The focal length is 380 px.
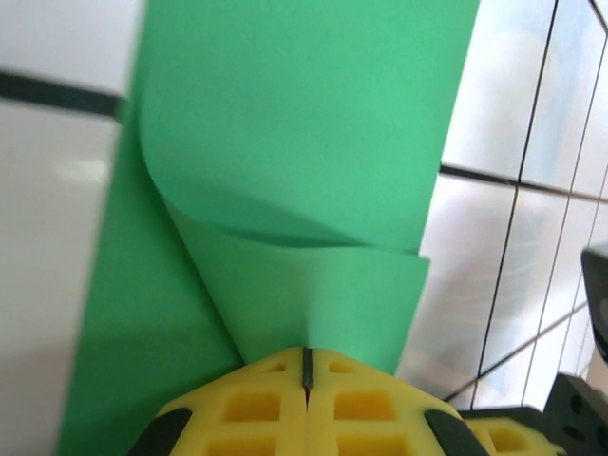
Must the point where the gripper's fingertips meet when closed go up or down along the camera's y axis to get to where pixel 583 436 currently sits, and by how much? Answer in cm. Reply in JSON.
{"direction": "down", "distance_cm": 3.3}

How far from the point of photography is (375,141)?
100mm

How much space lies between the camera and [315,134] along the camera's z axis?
85 millimetres

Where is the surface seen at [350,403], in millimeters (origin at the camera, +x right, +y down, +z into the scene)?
(9, 33, 72)

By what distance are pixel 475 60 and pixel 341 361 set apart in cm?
11.0

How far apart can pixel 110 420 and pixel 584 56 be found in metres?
0.271

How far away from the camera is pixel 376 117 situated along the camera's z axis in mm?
98

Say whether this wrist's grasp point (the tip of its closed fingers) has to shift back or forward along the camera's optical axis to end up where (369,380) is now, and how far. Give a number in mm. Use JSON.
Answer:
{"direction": "back", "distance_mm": 20}

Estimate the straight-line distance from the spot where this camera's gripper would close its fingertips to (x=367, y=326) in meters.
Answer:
0.026

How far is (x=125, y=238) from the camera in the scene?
6.2 cm

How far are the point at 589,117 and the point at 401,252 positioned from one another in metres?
0.212

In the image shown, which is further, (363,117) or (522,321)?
(522,321)

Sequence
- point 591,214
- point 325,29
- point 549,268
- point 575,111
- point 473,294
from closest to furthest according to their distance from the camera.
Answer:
point 325,29
point 473,294
point 575,111
point 549,268
point 591,214

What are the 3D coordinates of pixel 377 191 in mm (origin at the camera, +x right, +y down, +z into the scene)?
(21, -11, 105)

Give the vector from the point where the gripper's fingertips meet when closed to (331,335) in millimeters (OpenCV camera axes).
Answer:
(6, -6, 8)

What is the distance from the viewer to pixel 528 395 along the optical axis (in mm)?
278

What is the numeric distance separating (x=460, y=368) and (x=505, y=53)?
135mm

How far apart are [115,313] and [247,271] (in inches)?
1.00

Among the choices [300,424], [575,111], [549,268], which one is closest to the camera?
[300,424]

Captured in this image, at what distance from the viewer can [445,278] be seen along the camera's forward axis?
0.144 meters

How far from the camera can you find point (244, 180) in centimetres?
7.5

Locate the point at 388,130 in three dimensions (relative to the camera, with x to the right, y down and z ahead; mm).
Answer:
(23, -27, 103)

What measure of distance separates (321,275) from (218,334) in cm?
2.9

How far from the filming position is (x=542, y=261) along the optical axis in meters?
0.233

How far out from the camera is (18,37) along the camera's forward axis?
4.8 cm

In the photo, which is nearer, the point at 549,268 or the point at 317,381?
the point at 317,381

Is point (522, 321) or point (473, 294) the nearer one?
point (473, 294)
